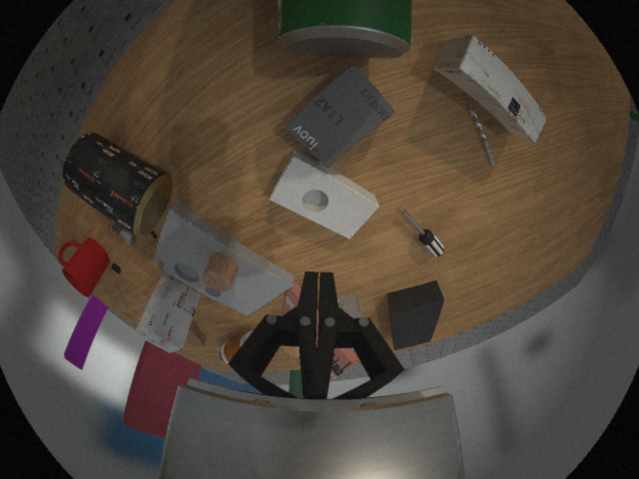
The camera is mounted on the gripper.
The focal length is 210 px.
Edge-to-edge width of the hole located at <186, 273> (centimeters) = 4.0
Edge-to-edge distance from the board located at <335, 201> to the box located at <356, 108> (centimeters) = 0.6
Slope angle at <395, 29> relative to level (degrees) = 34
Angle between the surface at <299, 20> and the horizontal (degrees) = 38
